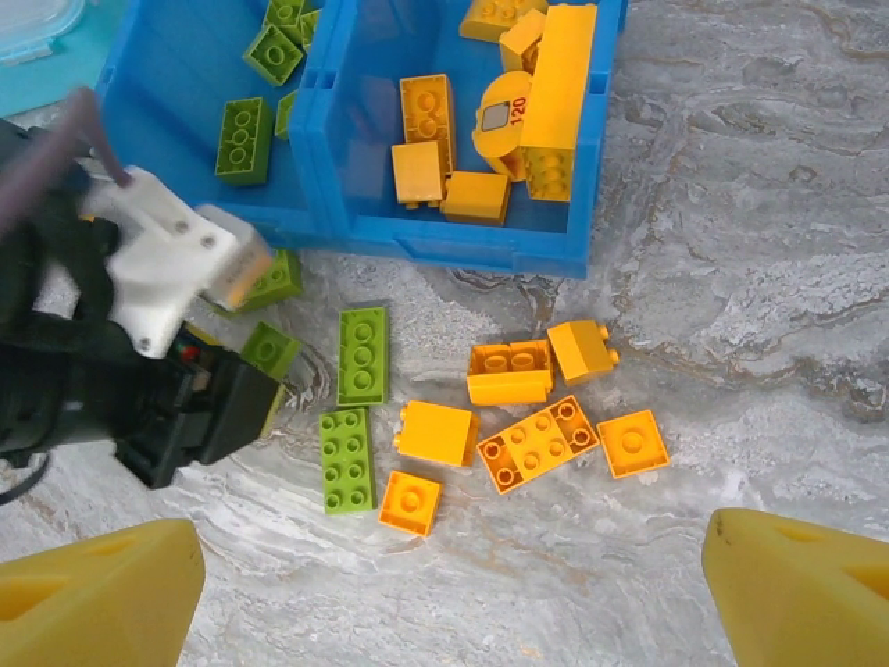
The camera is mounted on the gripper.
If the arm must grab whichever item is horizontally nearer the right edge of the image, which does it take, the green brick at (347, 457) or the long orange lego at (557, 434)?
The long orange lego
On a slide of this picture viewed from its reverse side, which way from the long orange lego at (557, 434) is the green brick at (347, 457), left or right?
Right
